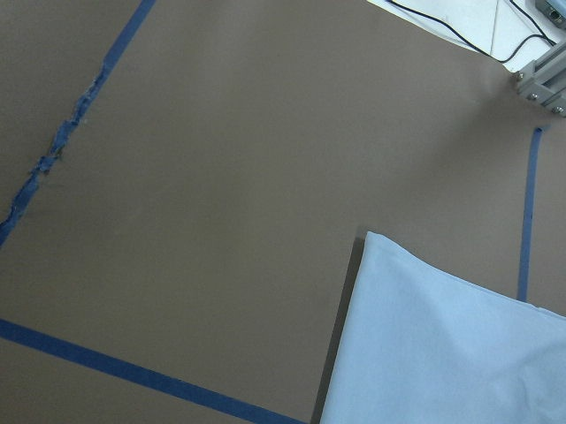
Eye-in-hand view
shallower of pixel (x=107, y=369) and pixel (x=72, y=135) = Pixel (x=107, y=369)
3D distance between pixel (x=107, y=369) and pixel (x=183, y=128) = 0.18 meters
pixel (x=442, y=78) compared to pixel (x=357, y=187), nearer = Pixel (x=357, y=187)
